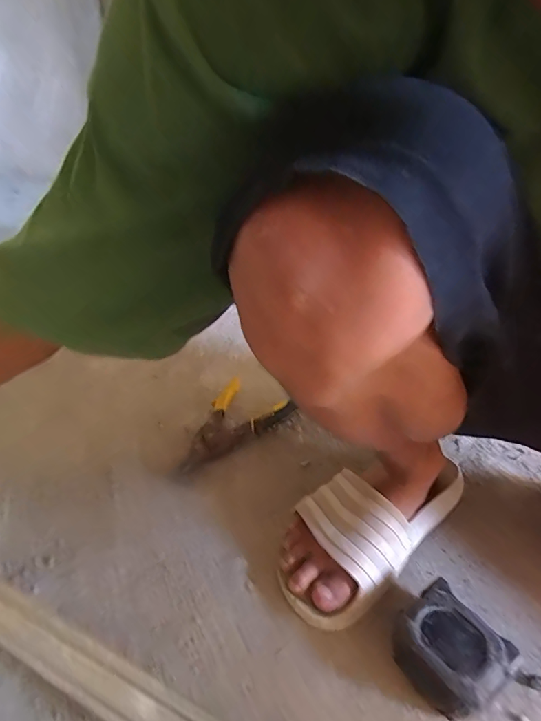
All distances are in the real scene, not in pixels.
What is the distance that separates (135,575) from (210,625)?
9.9 cm

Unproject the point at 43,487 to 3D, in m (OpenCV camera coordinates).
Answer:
(-0.288, 0.161, 0.535)

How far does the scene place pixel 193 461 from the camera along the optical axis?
1.864ft

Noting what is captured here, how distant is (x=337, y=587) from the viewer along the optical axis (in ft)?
1.305

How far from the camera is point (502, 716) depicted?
326mm

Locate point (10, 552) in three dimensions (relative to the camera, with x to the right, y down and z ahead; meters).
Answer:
(-0.277, 0.205, 0.450)

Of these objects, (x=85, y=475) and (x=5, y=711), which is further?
(x=85, y=475)

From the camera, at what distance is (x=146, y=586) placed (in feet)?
1.400

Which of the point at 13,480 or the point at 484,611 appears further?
the point at 13,480

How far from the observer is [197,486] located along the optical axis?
543 millimetres

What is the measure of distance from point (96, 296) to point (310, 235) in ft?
0.687

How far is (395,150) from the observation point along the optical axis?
0.130 m

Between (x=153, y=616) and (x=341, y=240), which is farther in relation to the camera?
(x=153, y=616)

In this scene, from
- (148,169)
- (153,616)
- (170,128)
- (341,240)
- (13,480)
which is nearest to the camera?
(341,240)

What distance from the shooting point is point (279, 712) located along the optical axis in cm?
33.4

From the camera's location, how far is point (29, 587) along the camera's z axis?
0.420 m

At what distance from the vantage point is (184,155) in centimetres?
20.8

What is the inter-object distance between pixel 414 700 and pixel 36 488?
465mm

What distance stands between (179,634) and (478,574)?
305mm

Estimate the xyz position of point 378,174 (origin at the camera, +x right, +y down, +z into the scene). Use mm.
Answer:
(33, -56, 127)

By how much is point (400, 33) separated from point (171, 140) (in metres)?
0.108

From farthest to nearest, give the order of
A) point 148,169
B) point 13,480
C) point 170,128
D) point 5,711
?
point 13,480
point 5,711
point 148,169
point 170,128

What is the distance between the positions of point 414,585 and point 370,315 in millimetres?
385
